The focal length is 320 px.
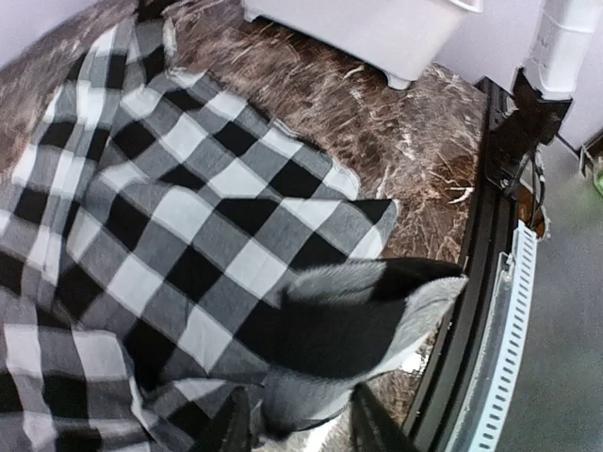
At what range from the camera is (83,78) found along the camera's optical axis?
0.831 ft

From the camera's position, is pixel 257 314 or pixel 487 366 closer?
pixel 257 314

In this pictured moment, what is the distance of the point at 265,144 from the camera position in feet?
1.066

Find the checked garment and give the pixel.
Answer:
(367,320)

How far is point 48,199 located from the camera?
0.237 meters

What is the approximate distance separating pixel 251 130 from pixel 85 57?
0.198 metres

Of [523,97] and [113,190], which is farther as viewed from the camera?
[523,97]

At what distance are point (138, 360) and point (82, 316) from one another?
6.0 centimetres

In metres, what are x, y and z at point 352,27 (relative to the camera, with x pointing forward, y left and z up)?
(0.374, -0.080, 0.269)

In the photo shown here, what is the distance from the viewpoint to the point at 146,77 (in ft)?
1.037

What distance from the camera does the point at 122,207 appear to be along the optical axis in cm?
25.9

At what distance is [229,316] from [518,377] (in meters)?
0.322

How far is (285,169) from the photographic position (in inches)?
12.35

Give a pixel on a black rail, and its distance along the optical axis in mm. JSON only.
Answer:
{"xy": [485, 273], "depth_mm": 325}

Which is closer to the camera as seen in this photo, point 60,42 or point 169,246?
point 169,246

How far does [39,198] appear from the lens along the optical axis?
0.236m

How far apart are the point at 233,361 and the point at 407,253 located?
198mm

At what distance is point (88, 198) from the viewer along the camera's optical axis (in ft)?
0.847

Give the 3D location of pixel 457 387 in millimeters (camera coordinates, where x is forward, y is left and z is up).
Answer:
(262, -161, -157)
